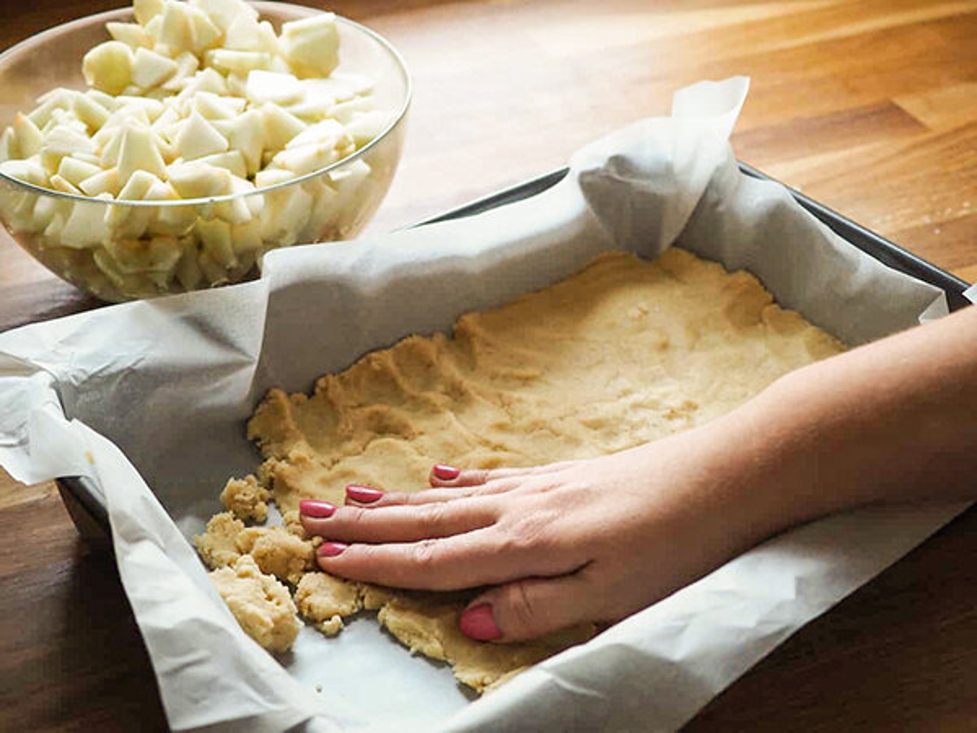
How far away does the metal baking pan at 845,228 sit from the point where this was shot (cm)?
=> 86.0 centimeters.
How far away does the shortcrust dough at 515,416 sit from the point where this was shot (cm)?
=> 81.9 centimeters.
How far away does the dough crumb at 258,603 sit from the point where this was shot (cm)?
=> 70.7 centimeters.
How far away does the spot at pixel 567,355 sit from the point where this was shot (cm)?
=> 85.1 centimeters.
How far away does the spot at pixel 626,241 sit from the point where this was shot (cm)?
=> 89.8 centimeters.
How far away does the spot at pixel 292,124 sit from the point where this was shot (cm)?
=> 82.1 centimeters.
